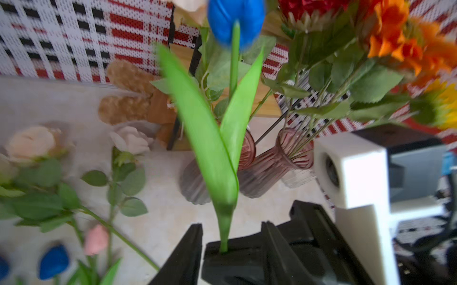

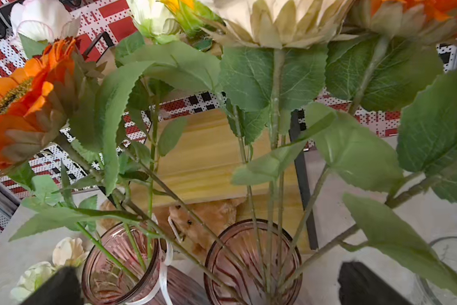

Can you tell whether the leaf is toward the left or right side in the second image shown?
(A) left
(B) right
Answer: B
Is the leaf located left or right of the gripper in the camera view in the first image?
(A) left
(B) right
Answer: A
